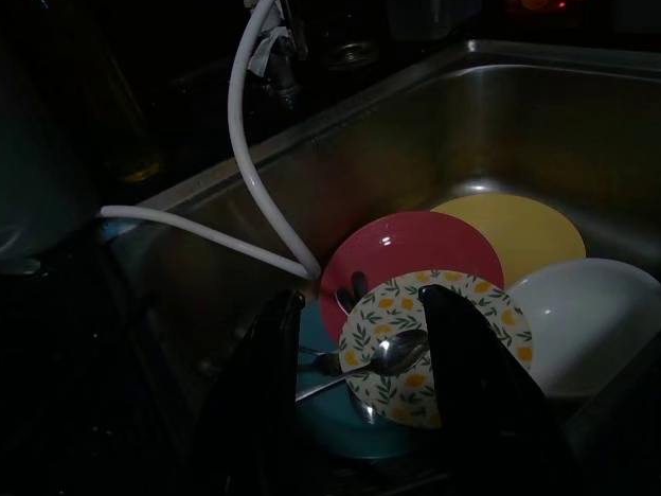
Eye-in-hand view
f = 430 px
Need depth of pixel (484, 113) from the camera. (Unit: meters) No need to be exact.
About 0.57 m.

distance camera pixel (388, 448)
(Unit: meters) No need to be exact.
About 0.39 m.

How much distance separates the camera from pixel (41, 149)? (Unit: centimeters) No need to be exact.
About 34 cm.

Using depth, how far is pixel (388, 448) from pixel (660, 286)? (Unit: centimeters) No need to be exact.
About 28 cm.

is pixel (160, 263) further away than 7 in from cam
Yes.

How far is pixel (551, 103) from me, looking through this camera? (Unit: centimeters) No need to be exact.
About 52 cm.

